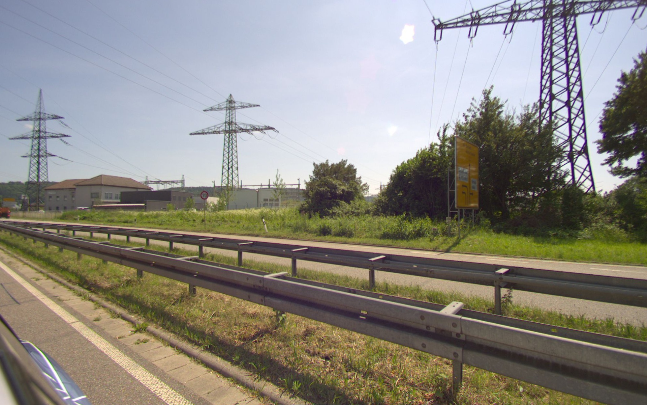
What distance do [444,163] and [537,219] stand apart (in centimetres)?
683

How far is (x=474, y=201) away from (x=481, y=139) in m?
6.82

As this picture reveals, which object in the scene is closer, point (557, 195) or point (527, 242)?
point (527, 242)

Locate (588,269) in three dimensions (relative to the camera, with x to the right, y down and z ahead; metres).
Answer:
(7.99, 1.96, 9.95)

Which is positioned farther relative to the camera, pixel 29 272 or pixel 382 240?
pixel 382 240

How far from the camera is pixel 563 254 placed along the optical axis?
12558 millimetres

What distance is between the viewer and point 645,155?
23.0 meters

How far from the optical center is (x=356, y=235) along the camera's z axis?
1931cm

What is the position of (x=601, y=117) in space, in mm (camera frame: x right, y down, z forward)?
(18511, -5314, 21980)

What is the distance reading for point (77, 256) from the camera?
9003mm

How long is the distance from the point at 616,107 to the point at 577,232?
11698 millimetres

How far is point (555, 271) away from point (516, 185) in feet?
53.2

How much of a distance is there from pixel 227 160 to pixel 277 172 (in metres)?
32.7

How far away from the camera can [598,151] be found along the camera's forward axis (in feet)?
75.4

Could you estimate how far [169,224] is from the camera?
115ft

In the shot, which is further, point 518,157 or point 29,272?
point 518,157

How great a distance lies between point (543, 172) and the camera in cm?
2023

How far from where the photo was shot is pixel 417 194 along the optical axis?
25.8m

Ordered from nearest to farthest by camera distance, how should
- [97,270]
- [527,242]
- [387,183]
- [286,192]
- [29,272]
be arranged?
[97,270] < [29,272] < [527,242] < [387,183] < [286,192]

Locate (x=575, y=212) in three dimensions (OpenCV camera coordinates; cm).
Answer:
(1471, 61, 1922)

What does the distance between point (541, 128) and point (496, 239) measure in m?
9.83

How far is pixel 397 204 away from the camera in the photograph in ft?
85.5

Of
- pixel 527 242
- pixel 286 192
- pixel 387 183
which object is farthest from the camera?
pixel 286 192
